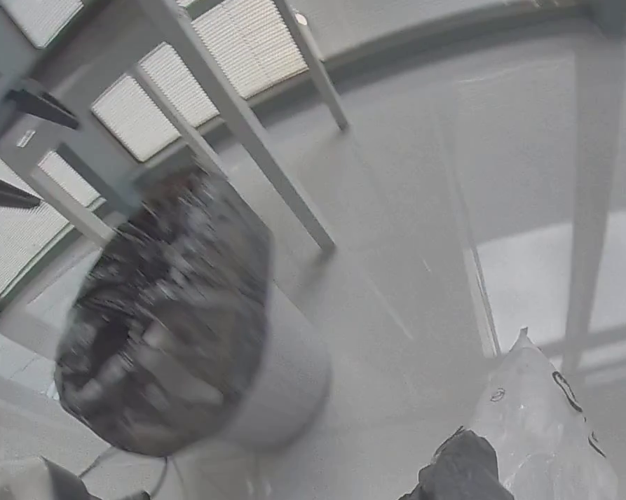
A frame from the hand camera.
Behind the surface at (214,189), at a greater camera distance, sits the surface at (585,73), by 255 mm.
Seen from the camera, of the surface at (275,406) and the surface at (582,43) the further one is the surface at (582,43).
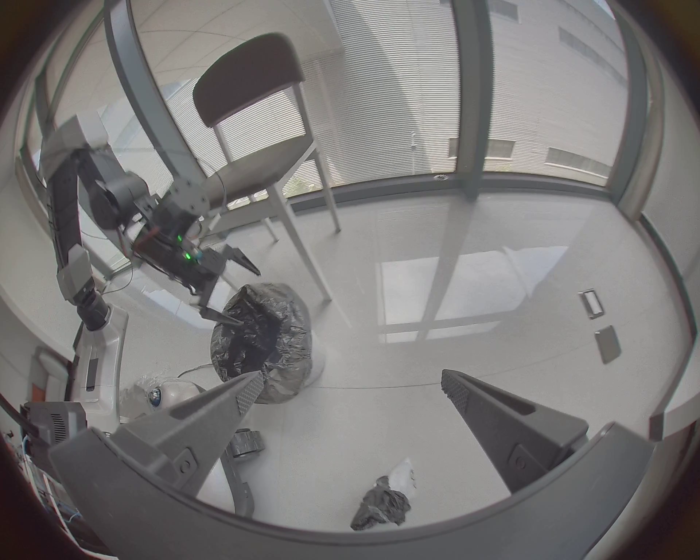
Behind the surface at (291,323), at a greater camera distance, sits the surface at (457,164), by 476 mm.
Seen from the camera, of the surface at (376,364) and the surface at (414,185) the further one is the surface at (414,185).
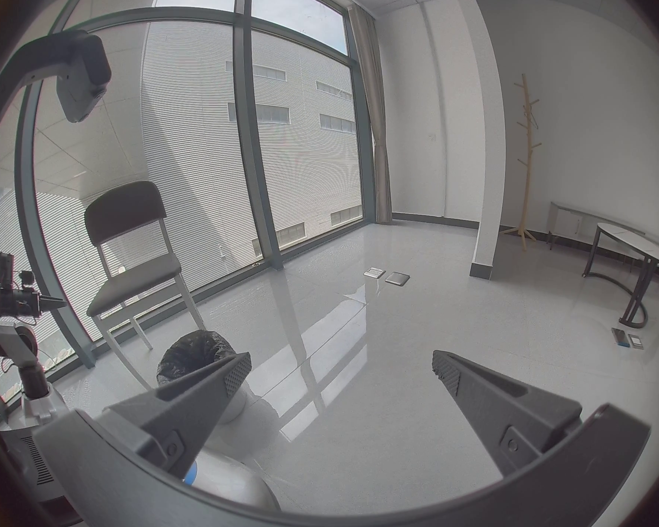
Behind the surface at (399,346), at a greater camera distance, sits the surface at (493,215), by 147 mm.
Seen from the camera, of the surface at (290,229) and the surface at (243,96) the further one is the surface at (290,229).
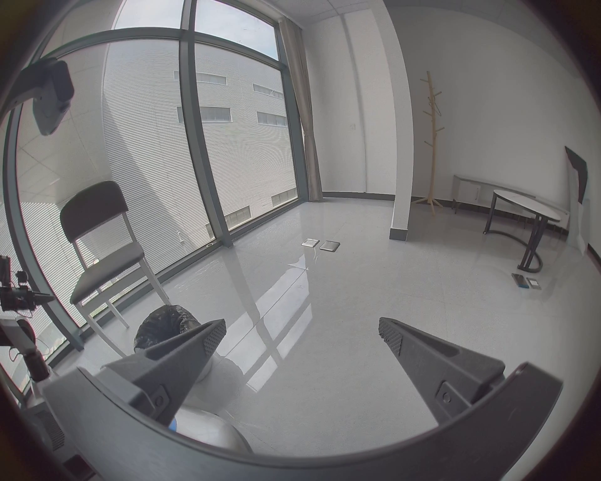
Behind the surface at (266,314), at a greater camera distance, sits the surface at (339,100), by 1064 mm.
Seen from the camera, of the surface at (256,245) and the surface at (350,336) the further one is the surface at (256,245).
